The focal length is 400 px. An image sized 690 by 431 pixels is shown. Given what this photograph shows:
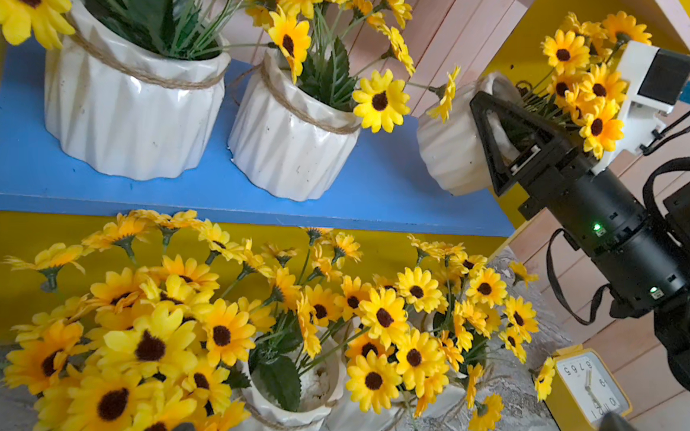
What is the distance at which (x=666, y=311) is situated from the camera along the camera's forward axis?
0.883ft

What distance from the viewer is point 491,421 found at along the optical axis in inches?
13.14

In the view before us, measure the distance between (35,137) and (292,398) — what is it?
0.218 meters

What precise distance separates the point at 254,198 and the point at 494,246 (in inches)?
13.25

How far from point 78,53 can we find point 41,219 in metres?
0.089

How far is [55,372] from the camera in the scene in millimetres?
205

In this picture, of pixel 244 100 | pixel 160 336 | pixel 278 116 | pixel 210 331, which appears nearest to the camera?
pixel 160 336

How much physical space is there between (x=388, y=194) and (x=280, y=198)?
121mm

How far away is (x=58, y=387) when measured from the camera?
192 millimetres

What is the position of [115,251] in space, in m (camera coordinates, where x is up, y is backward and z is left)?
(-0.020, -0.267, 0.138)

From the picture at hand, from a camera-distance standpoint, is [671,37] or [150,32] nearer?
[150,32]

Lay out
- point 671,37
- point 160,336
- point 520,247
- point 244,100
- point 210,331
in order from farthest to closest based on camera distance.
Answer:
point 520,247, point 671,37, point 244,100, point 210,331, point 160,336

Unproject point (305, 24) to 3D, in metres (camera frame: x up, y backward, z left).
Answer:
(0.106, -0.239, 0.022)

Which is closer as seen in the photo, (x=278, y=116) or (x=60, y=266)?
(x=60, y=266)

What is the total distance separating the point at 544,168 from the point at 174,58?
255 millimetres

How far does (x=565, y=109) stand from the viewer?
0.920 feet

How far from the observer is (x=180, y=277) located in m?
0.225

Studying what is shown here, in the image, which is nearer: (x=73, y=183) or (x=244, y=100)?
(x=73, y=183)

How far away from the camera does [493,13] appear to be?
0.678 metres

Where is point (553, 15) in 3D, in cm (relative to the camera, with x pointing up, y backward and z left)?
(23.2, -45.7, -25.8)

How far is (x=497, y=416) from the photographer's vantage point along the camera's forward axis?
335 mm

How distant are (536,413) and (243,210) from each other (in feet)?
1.503

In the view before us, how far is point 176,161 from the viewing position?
0.270m
